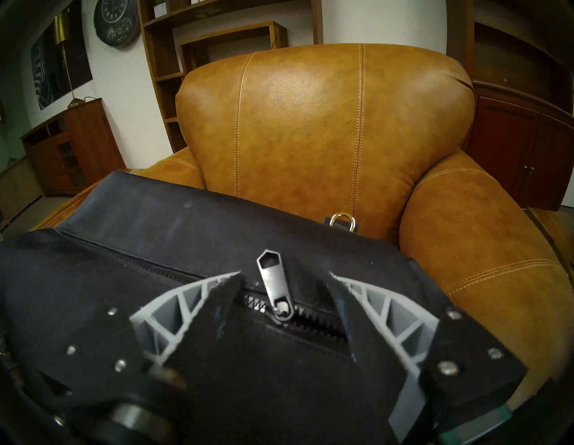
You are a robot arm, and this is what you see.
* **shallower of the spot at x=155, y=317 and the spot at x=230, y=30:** The spot at x=155, y=317
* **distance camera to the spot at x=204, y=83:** 55 centimeters
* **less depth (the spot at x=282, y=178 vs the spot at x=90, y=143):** The spot at x=282, y=178
